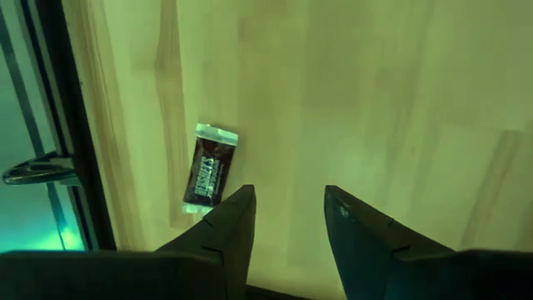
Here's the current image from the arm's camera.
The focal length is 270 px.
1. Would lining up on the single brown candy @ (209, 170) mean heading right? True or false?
false
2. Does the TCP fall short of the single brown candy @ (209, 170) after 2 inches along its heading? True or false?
true
